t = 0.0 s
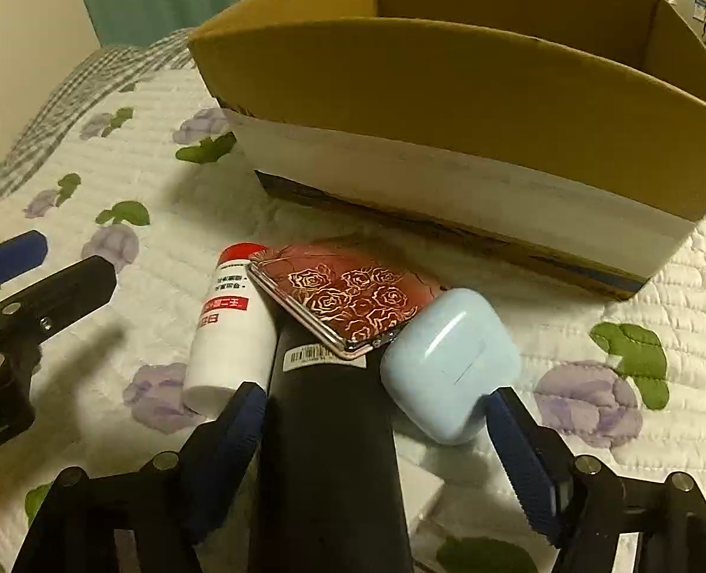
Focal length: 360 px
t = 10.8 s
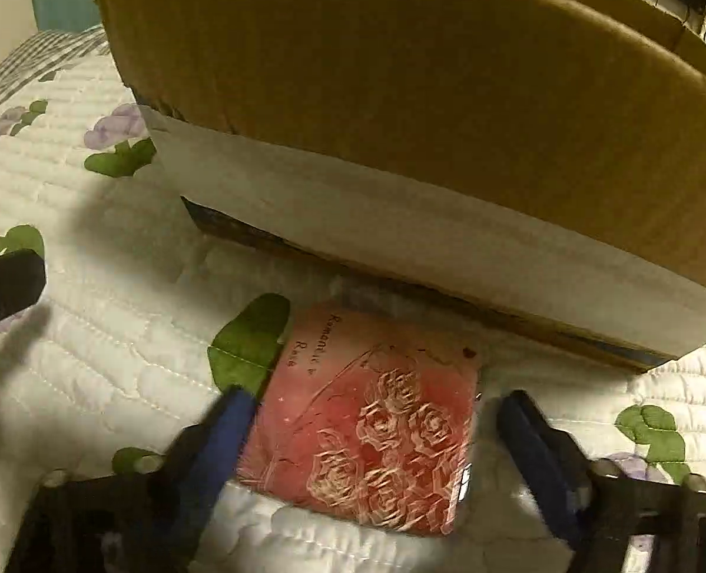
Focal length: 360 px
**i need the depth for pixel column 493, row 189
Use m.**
Maybe 0.068 meters.

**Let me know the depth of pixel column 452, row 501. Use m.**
It's roughly 0.084 meters from the lens.

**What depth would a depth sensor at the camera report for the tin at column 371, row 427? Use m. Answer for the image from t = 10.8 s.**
Somewhere near 0.098 meters.

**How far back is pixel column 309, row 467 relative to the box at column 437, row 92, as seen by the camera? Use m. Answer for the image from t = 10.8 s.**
By about 0.036 meters.

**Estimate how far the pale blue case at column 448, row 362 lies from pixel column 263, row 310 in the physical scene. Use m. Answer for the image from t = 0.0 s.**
My estimate is 0.076 meters.

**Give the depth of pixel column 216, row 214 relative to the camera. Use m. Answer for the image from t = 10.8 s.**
Roughly 0.121 meters from the viewpoint.

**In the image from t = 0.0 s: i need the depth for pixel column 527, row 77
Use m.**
I'd estimate 0.077 meters.

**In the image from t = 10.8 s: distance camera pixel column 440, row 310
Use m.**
The depth is 0.121 meters.

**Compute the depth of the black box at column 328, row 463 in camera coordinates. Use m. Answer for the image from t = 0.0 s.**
Around 0.087 meters.

